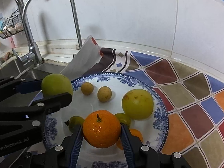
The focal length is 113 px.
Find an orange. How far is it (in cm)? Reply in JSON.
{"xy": [101, 129], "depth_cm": 10.1}
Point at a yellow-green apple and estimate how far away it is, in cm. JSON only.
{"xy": [137, 103], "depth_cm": 15.0}
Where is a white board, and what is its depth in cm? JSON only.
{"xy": [83, 56], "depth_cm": 26.8}
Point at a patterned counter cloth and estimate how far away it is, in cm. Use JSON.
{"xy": [196, 98], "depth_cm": 19.5}
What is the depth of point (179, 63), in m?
0.22
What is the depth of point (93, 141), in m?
0.10
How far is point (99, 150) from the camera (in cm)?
14.4
